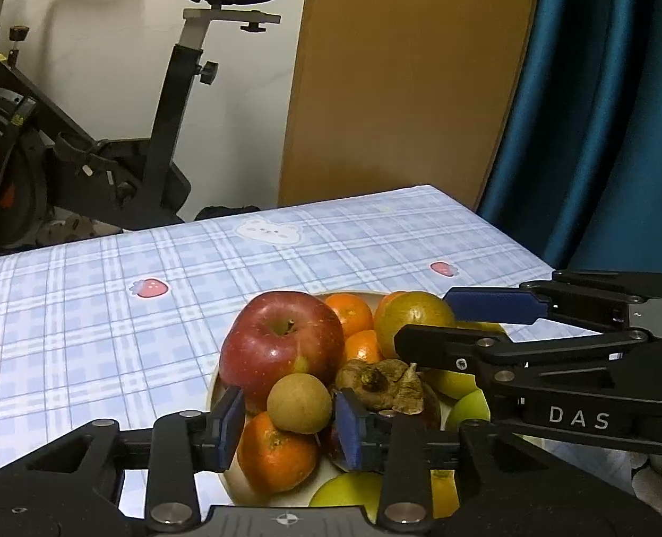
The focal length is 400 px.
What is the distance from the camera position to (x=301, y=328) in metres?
0.19

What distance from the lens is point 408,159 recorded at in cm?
54.9

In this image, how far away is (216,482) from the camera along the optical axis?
0.17m

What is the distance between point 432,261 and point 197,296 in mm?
224

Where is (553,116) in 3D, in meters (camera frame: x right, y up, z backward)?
(0.328, 0.225, -0.487)

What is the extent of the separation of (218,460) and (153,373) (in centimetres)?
14.1

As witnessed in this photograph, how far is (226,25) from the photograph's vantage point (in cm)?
91.1

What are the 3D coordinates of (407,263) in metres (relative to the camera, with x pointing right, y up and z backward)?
(0.071, 0.006, -0.369)

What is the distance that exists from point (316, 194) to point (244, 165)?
25.58 inches

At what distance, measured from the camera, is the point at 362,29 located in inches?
17.31

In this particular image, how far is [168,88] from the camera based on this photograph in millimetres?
733

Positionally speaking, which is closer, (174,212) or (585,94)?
(585,94)

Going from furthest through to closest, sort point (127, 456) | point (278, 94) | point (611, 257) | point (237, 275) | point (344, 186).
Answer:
point (278, 94) > point (344, 186) > point (611, 257) > point (237, 275) > point (127, 456)

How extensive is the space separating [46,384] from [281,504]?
15.8 centimetres

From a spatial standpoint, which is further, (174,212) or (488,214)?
(174,212)

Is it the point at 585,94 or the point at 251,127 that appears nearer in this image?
the point at 585,94

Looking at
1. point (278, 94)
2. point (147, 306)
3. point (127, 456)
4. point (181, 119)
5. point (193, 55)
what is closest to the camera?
point (127, 456)

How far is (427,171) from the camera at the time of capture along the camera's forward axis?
56.1 centimetres

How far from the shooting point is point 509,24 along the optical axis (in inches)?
17.11

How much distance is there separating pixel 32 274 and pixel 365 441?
307mm

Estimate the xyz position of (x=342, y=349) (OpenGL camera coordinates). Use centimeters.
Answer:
(0.6, -4.0, -19.6)

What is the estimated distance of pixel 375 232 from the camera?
410mm

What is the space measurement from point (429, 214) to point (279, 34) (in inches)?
31.60
